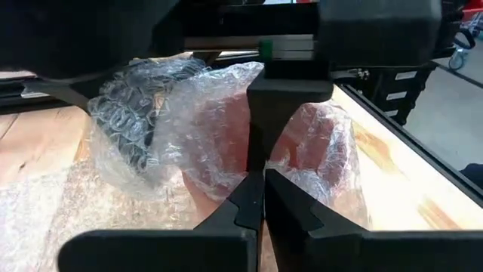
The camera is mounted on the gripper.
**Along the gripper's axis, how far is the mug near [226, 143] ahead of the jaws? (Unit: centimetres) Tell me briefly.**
Around 2.7 cm to go.

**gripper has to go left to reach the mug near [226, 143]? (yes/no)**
yes

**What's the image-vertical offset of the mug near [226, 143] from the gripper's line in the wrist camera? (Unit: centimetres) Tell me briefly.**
Looks like 0.8 cm up.

